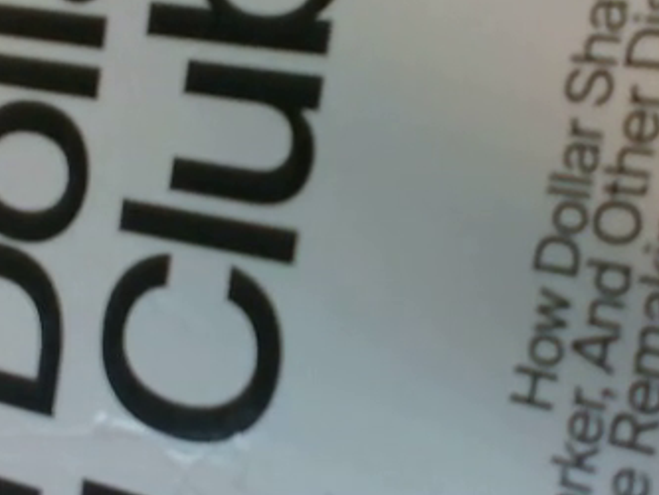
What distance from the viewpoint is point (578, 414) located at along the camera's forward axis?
0.344 feet

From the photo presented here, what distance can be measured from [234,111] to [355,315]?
24mm

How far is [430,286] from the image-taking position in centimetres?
11.0

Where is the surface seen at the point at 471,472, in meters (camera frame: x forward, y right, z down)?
(0.109, 0.013, 0.021)

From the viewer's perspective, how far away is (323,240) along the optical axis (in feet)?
0.375

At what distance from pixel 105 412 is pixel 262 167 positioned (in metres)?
0.032

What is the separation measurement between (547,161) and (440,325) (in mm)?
18

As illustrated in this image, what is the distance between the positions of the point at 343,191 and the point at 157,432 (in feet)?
0.106

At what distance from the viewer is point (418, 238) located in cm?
11.0

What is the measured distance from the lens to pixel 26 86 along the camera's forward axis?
0.130 metres

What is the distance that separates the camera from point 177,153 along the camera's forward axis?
12.1 cm

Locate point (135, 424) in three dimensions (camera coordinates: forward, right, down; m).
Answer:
(0.124, -0.020, 0.018)

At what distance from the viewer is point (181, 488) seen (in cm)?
12.2

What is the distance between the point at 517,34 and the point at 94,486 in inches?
2.51

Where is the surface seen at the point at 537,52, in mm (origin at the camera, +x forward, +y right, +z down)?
(106, 18, -17)

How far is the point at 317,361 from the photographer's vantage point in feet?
0.377

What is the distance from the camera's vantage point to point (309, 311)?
11.5cm
